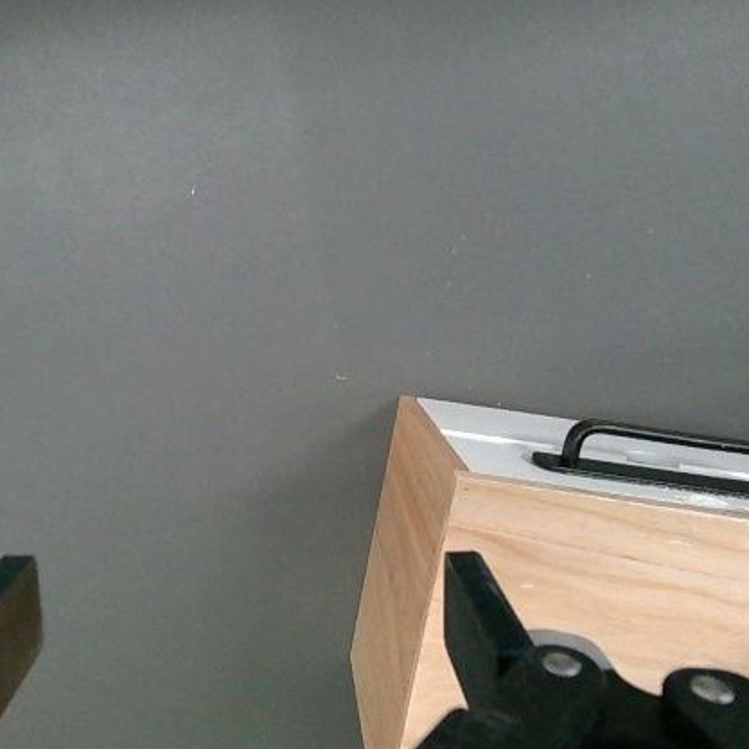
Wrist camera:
Ignoring left-right and up-down, how far ahead of the fingers along the gripper's axis is the handle? 28.8 cm
Which way is the handle from the gripper, left or right? right
